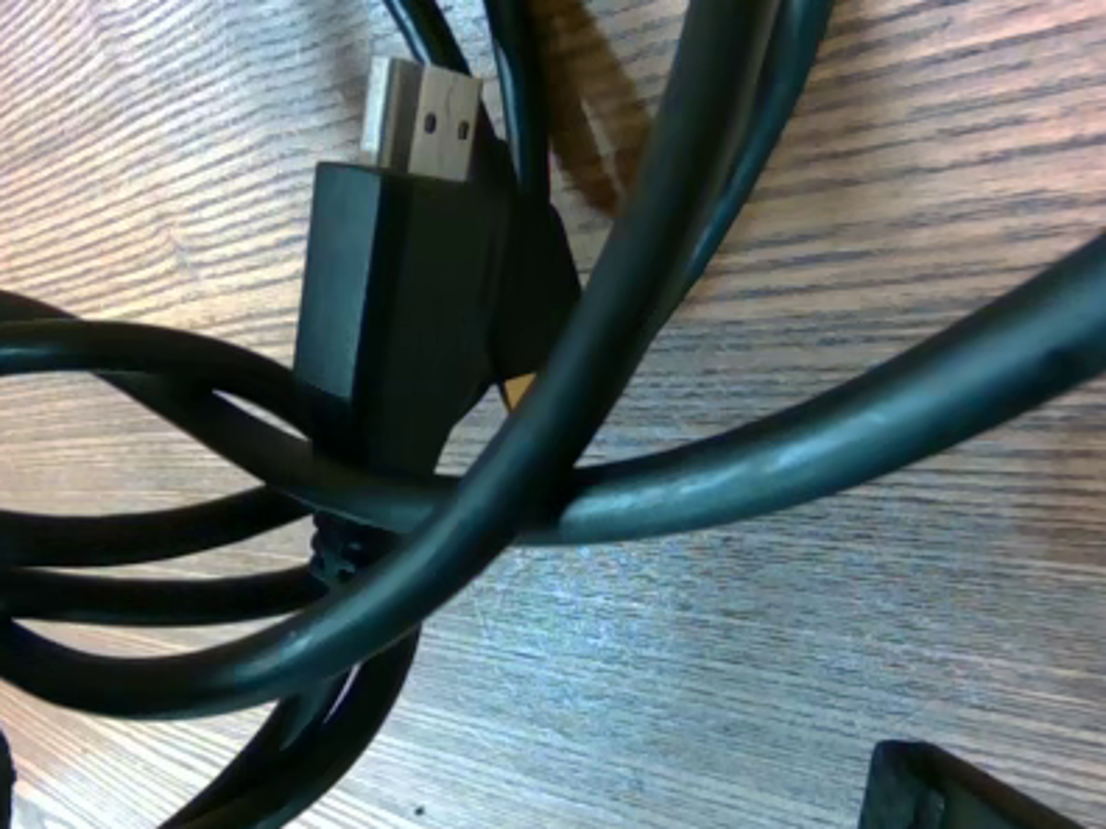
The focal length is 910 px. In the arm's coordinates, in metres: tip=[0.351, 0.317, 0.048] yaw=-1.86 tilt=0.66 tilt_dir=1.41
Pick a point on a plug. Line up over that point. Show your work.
Plug: pixel (400, 258)
Where the gripper would land: (688, 534)
Error right in the image ≈ -0.017 m
Error up in the image ≈ 0.049 m
Image right, in the arm's axes = (cos(yaw), sin(yaw)) = (cos(-1.86), sin(-1.86)) = (-0.285, -0.958)
Image up, in the arm's axes = (-sin(yaw), cos(yaw)) = (0.958, -0.285)
Move = error right · image right + error up · image up = -0.017 · (-0.285, -0.958) + 0.049 · (0.958, -0.285) = (0.052, 0.002) m
Target = tip + move = (0.351, 0.317) + (0.052, 0.002) = (0.403, 0.319) m
Distance to move = √(0.052² + 0.002²) = 0.052 m
Lined up already (within 0.02 m)? 0.052 ≥ 0.02, so no
